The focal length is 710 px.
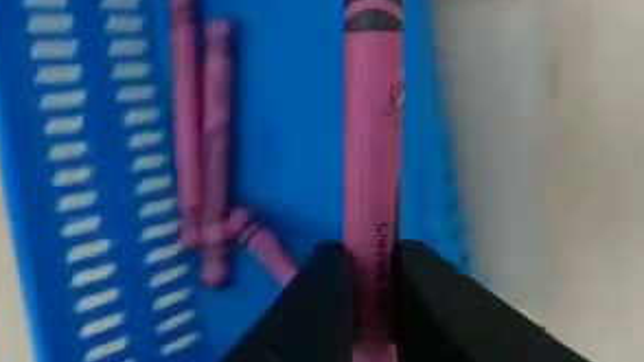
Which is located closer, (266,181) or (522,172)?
(522,172)

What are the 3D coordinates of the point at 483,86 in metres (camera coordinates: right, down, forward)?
(0.039, -0.023, 0.174)

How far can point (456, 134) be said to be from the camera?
17.9 cm

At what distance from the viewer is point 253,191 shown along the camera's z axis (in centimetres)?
21.1

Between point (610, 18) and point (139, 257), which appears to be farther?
point (139, 257)

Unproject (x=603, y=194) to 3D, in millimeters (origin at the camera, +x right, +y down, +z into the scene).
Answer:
(64, 3, 163)

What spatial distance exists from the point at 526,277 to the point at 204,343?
0.339 feet

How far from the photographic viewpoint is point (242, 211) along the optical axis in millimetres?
209

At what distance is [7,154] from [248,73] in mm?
69

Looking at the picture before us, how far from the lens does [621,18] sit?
156 millimetres

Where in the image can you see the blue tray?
[88,77]

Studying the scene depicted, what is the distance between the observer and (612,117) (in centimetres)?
16.0

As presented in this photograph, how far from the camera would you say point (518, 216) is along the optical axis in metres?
0.17

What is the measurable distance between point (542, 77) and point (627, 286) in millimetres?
51

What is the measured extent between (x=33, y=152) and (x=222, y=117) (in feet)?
0.17

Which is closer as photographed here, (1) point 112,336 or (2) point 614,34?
(2) point 614,34

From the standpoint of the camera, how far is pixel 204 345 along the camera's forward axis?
0.22 metres

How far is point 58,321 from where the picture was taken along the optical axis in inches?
7.33
